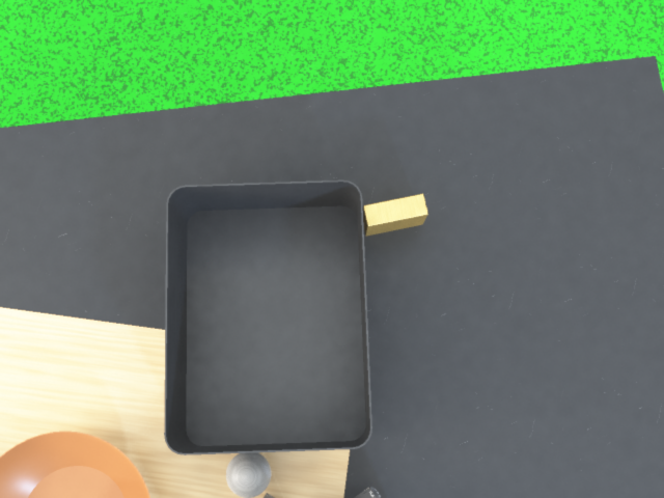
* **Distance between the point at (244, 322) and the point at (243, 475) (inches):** 7.9
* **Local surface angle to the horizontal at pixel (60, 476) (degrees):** 0
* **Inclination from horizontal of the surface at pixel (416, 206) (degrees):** 0
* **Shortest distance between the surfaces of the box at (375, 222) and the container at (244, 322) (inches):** 0.2
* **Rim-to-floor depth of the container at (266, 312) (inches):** 4.7
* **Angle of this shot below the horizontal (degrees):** 79
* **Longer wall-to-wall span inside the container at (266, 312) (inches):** 12.5
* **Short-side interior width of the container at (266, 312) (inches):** 9.3
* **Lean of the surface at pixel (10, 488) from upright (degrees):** 45
